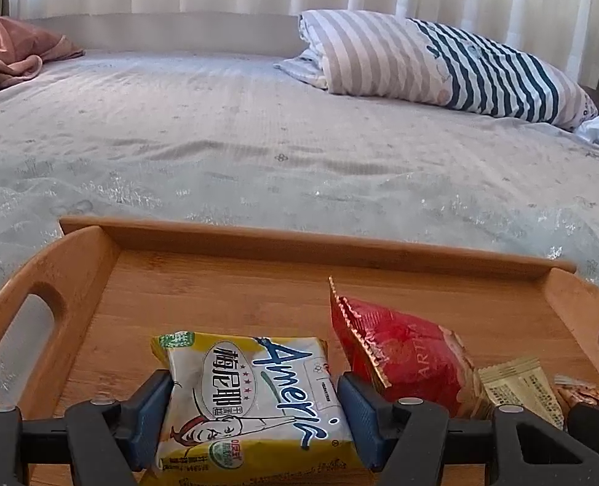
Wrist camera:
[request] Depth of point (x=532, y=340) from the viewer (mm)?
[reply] 253
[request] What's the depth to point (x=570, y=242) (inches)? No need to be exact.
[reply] 13
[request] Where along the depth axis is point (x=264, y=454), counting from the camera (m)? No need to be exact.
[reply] 0.12
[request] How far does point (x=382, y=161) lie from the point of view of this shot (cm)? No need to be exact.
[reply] 52
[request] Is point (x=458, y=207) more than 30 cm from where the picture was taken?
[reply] Yep.
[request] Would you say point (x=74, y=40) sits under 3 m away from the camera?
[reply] Yep.
